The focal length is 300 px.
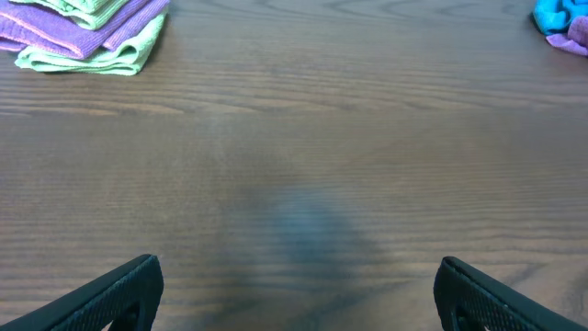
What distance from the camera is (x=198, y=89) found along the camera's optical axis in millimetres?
320

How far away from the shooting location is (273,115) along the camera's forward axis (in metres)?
0.306

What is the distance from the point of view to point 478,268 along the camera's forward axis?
0.738 feet

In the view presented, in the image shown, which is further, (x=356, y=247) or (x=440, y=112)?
(x=440, y=112)

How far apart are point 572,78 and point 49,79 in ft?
2.135

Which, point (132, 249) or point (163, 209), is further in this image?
point (163, 209)

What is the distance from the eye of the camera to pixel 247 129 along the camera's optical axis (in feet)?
0.952

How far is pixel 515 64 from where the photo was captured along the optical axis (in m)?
0.419

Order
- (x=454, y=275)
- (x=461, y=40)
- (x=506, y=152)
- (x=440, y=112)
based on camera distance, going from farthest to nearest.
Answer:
(x=461, y=40)
(x=440, y=112)
(x=506, y=152)
(x=454, y=275)

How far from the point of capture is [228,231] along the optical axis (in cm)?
22.4

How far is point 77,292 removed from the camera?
6.7cm

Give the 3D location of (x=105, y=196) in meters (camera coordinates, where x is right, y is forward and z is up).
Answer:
(-0.149, 0.232, -0.024)

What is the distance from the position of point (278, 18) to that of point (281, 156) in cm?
25.9

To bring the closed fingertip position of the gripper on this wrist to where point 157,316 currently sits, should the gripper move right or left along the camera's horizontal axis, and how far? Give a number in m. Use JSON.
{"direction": "left", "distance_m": 0.086}

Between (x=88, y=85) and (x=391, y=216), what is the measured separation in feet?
1.067

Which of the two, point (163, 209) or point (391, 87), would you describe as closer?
point (163, 209)

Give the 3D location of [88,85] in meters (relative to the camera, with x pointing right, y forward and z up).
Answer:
(-0.215, 0.307, 0.084)

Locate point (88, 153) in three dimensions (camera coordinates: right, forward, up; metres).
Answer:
(-0.179, 0.255, 0.011)

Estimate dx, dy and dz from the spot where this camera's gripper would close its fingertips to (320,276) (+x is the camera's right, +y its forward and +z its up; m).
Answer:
(0.018, 0.115, -0.044)

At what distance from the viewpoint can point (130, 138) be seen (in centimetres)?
26.9

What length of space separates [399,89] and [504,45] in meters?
0.238

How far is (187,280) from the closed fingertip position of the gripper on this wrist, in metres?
0.134

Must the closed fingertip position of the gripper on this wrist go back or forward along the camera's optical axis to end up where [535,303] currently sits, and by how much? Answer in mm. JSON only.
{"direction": "back", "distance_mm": 31}

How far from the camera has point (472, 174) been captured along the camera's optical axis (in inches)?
11.14

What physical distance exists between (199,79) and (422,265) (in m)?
0.284

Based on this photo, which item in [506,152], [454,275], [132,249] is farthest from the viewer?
[506,152]

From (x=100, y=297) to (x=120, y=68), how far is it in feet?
1.047
